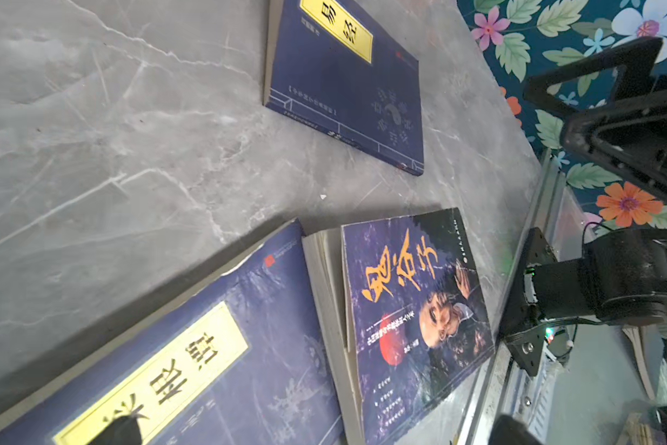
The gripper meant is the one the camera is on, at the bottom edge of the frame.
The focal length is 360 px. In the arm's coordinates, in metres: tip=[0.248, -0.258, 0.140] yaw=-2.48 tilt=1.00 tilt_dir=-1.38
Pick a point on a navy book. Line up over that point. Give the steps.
Navy book: at (224, 407)
Where the gripper would land: (180, 415)
Error right in the image: about 0.024 m
Error up in the image: about 0.002 m
Image right, in the arm's axes = (cos(yaw), sin(yaw)) = (cos(-2.48), sin(-2.48)) = (-0.789, -0.614)
Image up, in the arm's axes = (-sin(yaw), cos(yaw)) = (0.614, -0.789)
Move = error right * image right + error up * image up = 0.024 * (-0.789, -0.614) + 0.002 * (0.614, -0.789) = (-0.018, -0.016) m
Goal = tip + move = (0.248, -0.258) + (-0.018, -0.016) = (0.230, -0.274) m
Length of the move = sqrt((-0.018)^2 + (-0.016)^2) = 0.024 m
Lined up before moving (within 0.02 m)? 0.024 >= 0.02, so no
